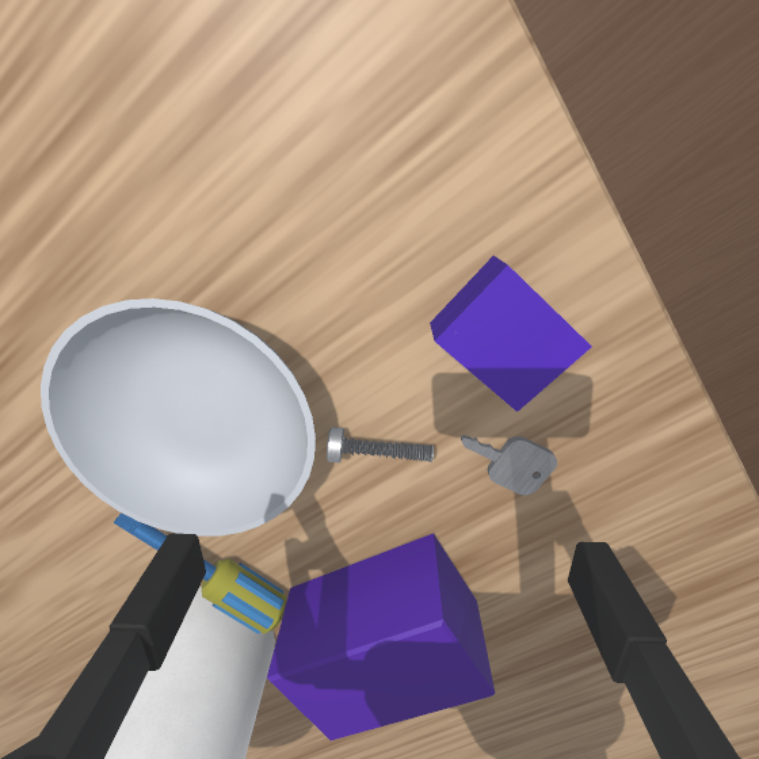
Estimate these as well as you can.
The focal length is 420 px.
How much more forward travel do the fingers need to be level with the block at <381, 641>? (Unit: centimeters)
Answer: Approx. 2.5 centimeters
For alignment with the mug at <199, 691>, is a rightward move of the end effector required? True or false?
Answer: False
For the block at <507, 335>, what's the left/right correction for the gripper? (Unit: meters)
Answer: Right: 0.042 meters
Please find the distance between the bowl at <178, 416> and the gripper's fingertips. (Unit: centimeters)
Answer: Approx. 11.7 centimeters
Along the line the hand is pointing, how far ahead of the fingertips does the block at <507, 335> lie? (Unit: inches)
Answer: Approx. 2.0 inches
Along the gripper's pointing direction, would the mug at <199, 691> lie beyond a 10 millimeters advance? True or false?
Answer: True
